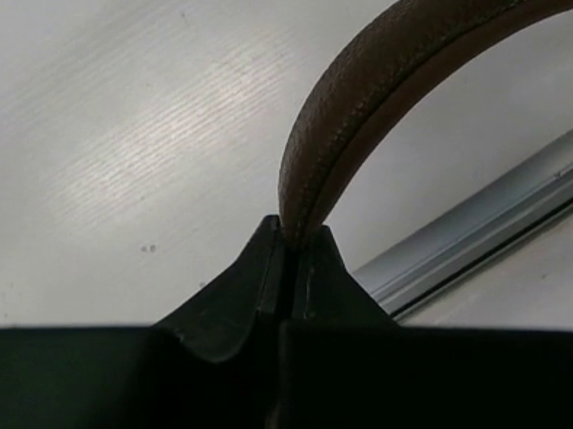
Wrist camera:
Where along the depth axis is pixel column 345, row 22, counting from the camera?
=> 32.5 cm.
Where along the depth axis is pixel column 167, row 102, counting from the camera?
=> 34.2 cm.
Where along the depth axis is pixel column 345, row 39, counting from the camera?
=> 32.7 cm.
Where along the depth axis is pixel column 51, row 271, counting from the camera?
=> 37.0 cm.
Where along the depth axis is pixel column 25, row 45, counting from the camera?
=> 34.0 cm.
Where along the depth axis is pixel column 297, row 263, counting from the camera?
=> 11.0 cm.
